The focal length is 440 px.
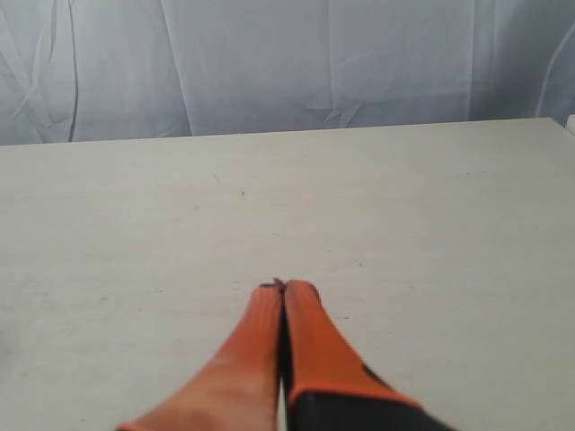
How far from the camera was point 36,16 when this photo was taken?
2.271ft

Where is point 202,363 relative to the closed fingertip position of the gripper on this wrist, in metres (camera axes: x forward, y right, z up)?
(0.209, -0.061, -0.091)

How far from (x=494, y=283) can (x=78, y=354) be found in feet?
1.121

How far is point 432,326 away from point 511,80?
1.726ft

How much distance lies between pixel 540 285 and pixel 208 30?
561 millimetres

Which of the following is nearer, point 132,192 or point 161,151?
point 132,192

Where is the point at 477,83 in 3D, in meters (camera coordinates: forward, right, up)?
(0.715, 0.306, 0.182)

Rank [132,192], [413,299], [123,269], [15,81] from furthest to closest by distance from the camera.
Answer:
[15,81] → [132,192] → [123,269] → [413,299]

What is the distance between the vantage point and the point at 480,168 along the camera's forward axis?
549mm

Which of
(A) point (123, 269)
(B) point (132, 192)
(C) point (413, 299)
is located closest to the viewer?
(C) point (413, 299)

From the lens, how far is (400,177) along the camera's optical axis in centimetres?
54.3

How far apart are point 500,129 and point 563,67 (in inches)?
6.83

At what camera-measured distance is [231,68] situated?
0.713 meters

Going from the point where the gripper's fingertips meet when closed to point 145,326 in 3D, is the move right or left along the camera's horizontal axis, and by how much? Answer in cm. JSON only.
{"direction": "left", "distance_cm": 11.4}

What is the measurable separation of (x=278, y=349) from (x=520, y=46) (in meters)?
0.744

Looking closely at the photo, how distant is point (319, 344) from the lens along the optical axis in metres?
0.084

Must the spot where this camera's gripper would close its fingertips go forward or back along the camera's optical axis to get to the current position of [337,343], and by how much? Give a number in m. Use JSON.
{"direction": "back", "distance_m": 0.035}

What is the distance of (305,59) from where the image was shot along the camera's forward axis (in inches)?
27.60

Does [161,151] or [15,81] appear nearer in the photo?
[161,151]

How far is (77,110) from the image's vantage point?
30.43 inches

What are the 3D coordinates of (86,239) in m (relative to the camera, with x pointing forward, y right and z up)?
(0.472, -0.211, -0.045)

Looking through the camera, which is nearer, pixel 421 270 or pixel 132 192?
pixel 421 270

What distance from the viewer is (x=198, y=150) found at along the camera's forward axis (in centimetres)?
64.5

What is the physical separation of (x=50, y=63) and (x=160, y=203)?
0.388 metres

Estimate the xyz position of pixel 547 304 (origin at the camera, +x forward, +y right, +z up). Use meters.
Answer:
(0.356, 0.208, -0.086)

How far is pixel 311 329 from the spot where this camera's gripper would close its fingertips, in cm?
3.2

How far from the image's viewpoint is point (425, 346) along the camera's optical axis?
1.081ft
